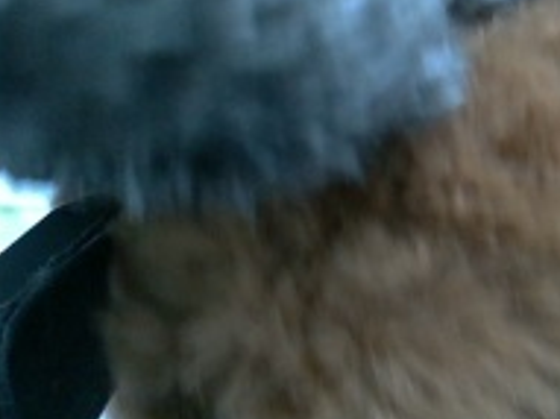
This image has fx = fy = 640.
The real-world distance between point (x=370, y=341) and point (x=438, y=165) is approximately 21 millimetres.
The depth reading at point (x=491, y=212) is 68 millimetres.
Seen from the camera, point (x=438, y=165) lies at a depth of 69 millimetres.
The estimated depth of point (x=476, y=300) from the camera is 68 millimetres.
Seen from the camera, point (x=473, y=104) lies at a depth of 70 millimetres.
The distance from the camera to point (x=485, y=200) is 68 millimetres.
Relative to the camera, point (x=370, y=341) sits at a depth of 68 millimetres.
